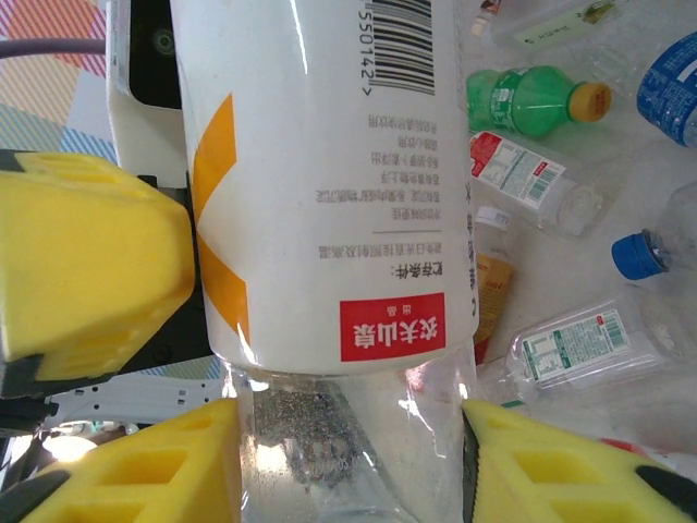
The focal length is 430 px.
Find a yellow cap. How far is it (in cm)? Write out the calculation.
Position in the image: (589, 102)
Edges: (570, 102), (610, 102)
Size in pixels = 610 - 570 = 40 px
Real size ≈ 3.2 cm
Depth = focal length · real size / size in pixels = 430 · 3.2 / 40 = 34.4 cm
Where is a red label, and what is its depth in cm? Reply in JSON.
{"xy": [393, 327], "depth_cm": 7.3}
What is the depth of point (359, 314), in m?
0.071
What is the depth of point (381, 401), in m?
0.078
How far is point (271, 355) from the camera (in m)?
0.074
